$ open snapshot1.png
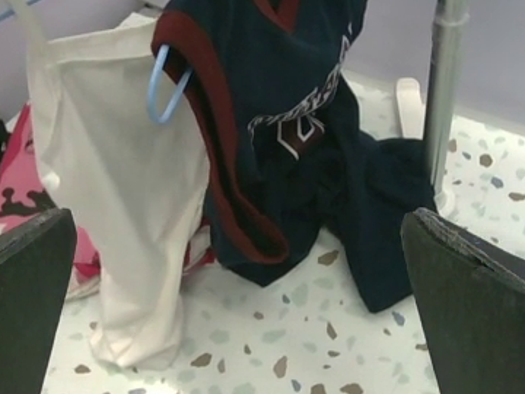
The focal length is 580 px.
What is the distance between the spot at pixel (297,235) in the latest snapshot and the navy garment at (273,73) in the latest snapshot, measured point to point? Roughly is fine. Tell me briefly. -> Estimated: 9 inches.
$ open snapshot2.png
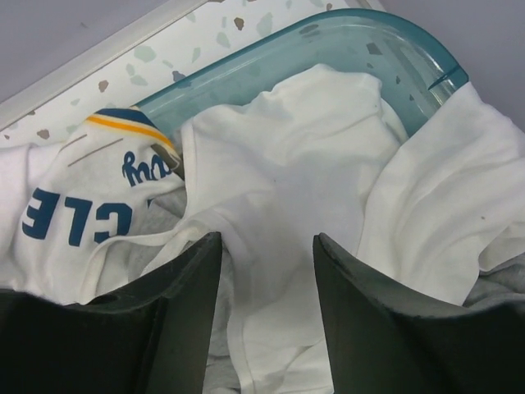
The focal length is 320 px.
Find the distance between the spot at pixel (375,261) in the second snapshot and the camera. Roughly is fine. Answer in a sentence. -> It's roughly 9 inches from the lens.
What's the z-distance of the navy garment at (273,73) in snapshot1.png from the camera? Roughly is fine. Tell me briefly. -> Depth: 16 inches.
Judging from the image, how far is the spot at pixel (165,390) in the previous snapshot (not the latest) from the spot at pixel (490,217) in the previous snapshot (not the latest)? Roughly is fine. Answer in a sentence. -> That's roughly 15 inches.
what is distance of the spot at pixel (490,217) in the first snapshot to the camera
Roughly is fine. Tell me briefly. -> About 24 inches from the camera.
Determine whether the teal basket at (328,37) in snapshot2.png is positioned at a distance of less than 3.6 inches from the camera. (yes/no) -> no
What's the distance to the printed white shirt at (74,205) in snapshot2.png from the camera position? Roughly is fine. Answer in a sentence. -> It's about 7 inches away.
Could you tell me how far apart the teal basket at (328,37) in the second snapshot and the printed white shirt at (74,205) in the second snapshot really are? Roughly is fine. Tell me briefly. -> 8 inches
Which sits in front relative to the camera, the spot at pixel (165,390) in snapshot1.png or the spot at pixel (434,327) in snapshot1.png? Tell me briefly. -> Going with the spot at pixel (434,327) in snapshot1.png.
